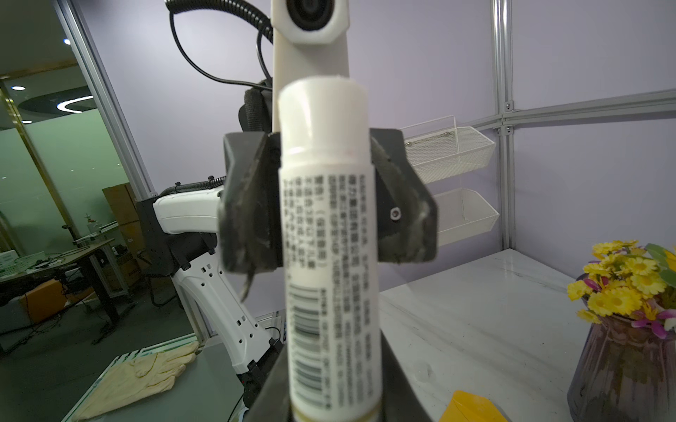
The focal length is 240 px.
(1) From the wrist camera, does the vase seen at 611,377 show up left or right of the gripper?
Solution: Right
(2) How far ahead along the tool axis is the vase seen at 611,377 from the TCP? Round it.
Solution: 5 inches
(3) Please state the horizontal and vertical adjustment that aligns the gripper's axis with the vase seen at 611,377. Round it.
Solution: 14 inches right and 9 inches down
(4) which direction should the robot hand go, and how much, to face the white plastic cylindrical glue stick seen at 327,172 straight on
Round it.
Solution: 0 inches left and 3 inches up
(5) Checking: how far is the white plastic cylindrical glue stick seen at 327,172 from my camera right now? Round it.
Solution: 2 inches
